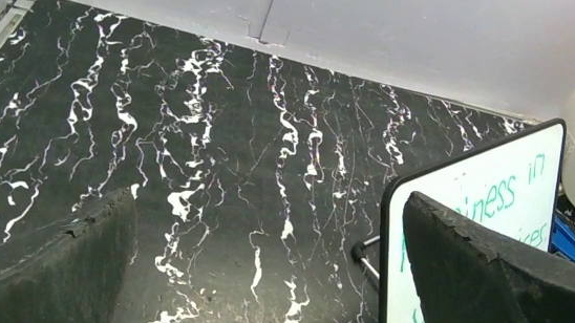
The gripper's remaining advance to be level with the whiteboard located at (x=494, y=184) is 164 mm.
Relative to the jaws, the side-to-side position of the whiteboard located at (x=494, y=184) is 210 mm right.
